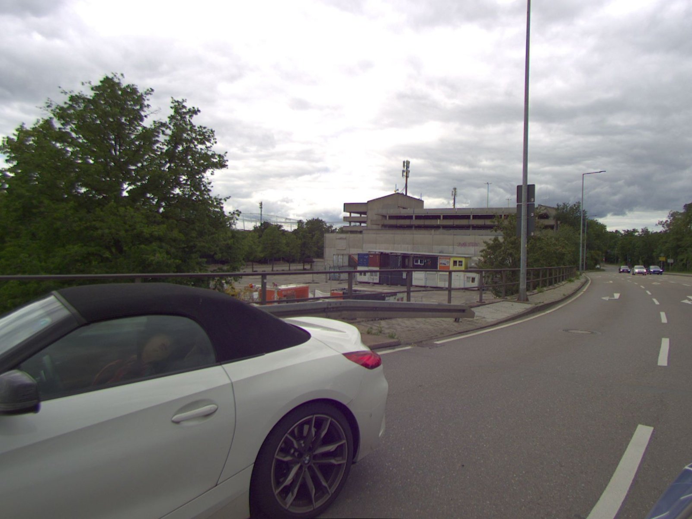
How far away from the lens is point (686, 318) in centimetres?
1141

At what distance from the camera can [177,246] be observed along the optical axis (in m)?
18.0

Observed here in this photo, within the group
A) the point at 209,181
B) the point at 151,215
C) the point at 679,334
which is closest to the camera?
the point at 679,334

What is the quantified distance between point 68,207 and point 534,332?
14598 mm

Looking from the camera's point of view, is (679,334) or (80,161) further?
(80,161)

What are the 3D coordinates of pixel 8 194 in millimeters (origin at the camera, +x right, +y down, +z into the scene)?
(-11999, -2234, 15460)

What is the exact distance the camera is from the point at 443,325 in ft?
29.9

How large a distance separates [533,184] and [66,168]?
16.6 m

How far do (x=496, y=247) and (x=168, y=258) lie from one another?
24794mm

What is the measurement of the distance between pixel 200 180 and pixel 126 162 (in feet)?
10.1

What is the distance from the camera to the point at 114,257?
15758 millimetres

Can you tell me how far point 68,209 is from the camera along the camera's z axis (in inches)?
581

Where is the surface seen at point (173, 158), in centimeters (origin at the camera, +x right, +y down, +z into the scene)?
(-789, -444, 1980)

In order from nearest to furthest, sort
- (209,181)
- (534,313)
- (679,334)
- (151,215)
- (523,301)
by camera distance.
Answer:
1. (679,334)
2. (534,313)
3. (523,301)
4. (151,215)
5. (209,181)

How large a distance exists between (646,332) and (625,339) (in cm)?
142

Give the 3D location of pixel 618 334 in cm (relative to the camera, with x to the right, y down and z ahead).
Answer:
(564, 148, 878)

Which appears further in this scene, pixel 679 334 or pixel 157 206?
pixel 157 206

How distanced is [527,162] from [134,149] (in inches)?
571

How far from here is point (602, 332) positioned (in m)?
9.03

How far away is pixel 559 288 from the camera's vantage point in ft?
68.9

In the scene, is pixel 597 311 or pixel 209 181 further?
pixel 209 181

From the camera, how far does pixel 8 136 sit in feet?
71.4

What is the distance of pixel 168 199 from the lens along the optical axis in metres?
18.5
